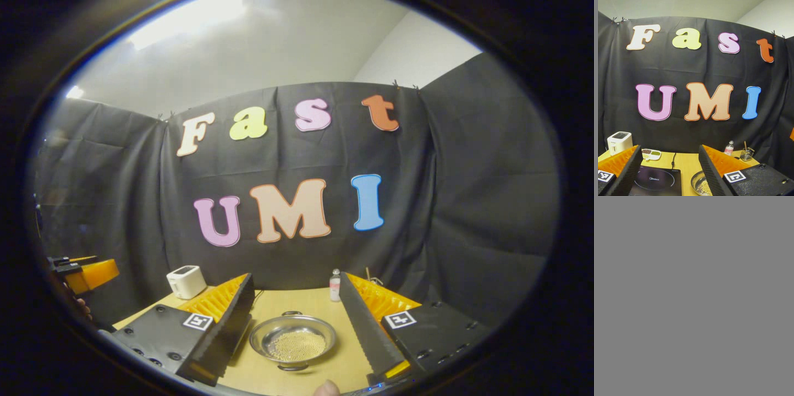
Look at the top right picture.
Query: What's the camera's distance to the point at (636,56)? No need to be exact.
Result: The depth is 87 cm.
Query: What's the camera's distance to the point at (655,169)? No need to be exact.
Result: The depth is 52 cm.
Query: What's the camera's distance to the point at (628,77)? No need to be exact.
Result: The depth is 84 cm.
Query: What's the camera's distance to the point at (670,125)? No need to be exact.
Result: The depth is 85 cm.
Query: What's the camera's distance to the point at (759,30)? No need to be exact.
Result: The depth is 97 cm.
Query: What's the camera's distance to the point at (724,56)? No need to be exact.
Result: The depth is 91 cm.
